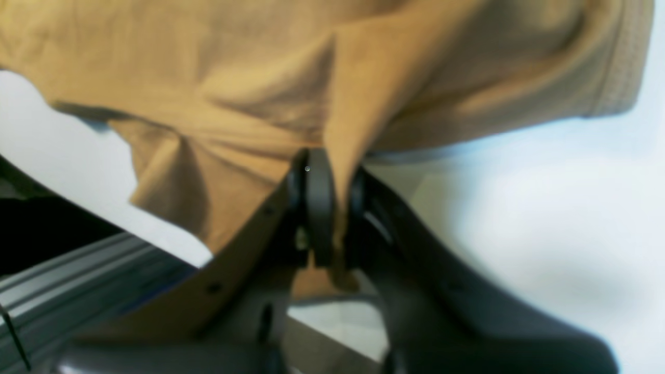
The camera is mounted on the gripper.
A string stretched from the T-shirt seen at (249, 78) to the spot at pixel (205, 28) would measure 2.9 cm.
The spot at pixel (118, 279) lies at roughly 30.8 cm from the camera.
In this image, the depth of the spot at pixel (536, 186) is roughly 10.5 cm.
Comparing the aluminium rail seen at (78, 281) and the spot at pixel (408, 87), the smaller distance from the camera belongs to the spot at pixel (408, 87).
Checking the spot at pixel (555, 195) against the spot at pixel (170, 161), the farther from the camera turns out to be the spot at pixel (170, 161).
